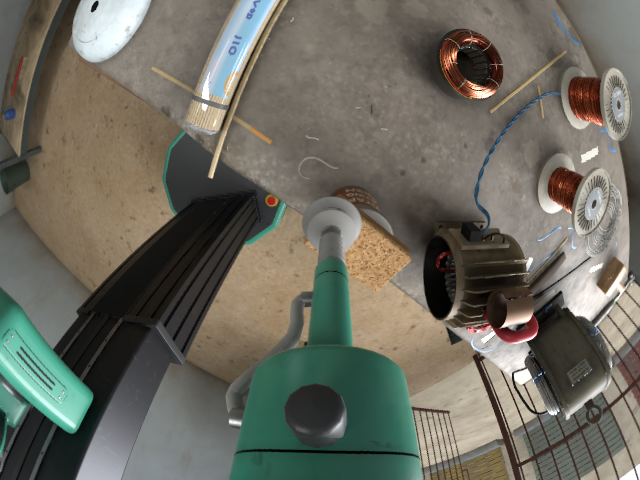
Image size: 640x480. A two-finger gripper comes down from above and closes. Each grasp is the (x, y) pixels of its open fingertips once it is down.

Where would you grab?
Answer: [[466, 75], [477, 108]]

